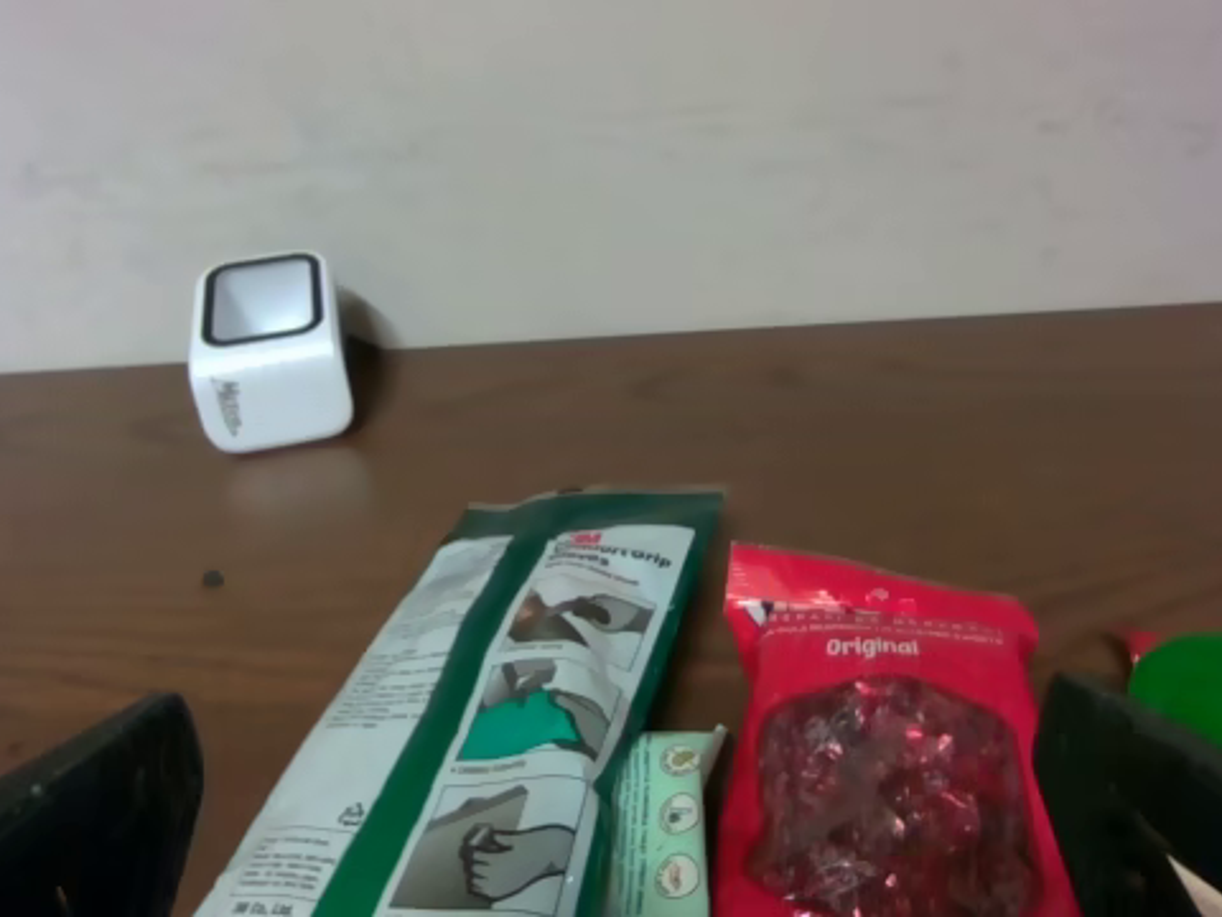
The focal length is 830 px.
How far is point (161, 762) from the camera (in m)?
0.082
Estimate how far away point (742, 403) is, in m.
0.515
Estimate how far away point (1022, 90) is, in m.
0.517
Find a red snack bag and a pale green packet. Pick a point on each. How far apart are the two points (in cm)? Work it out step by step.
Red snack bag: pixel (884, 816), depth ≈ 23.4 cm
Pale green packet: pixel (658, 849), depth ≈ 23.3 cm
Offset in the image plane ≈ 6.5 cm
Depth offset = 23.4 - 23.3 = 0.1 cm
Distance = √(offset in the image plane² + depth offset²) = √(6.5² + 0.1²) = 6.5 cm
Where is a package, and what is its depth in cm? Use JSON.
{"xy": [434, 813], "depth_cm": 24.1}
